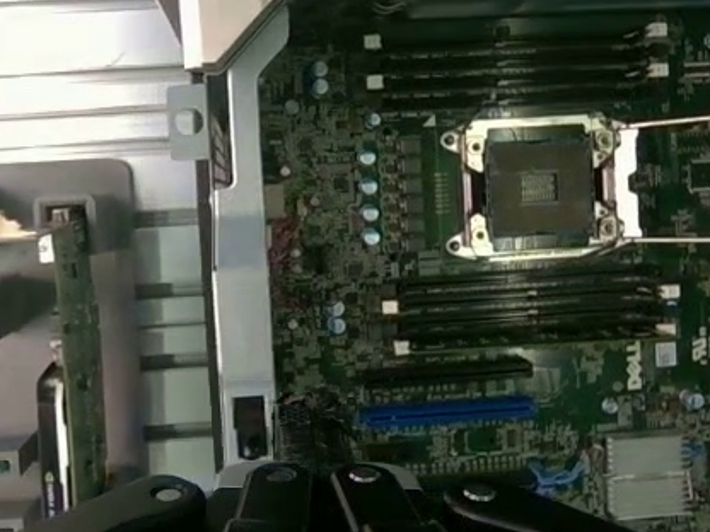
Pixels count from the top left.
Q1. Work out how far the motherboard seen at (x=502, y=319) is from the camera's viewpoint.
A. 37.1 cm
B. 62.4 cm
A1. A

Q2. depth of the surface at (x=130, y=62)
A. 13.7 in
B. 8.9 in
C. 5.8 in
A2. A

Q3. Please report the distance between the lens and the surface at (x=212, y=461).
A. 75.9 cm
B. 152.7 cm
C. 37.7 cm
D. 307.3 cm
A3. C

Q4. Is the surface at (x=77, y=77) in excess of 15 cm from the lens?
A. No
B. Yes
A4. B

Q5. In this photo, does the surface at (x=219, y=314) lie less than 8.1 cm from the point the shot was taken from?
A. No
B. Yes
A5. A

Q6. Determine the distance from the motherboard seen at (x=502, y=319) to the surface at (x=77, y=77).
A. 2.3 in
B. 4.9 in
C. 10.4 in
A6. C

